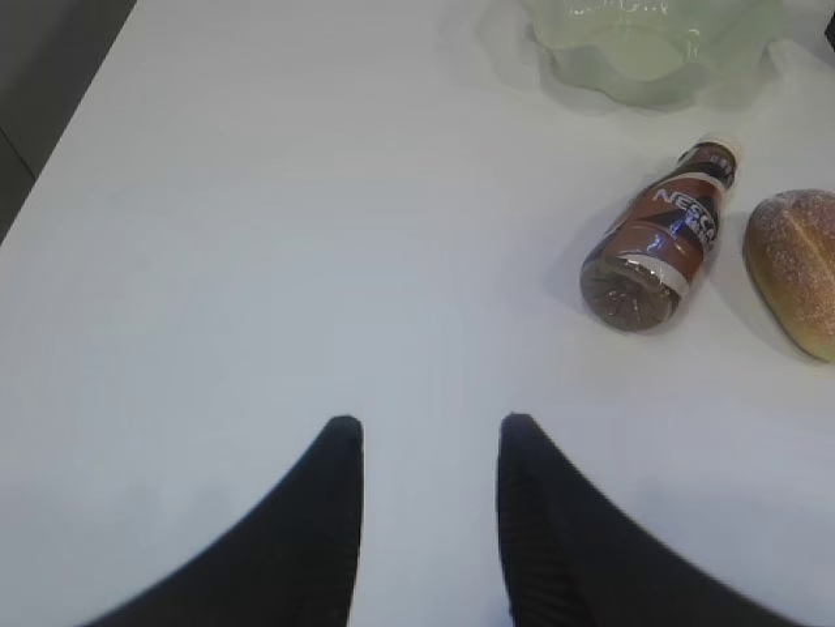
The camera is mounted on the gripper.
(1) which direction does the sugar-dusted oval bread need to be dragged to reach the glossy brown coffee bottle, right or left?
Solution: left
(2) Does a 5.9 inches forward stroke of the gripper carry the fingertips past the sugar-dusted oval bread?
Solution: no
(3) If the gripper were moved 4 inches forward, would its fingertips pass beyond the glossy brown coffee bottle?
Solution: no
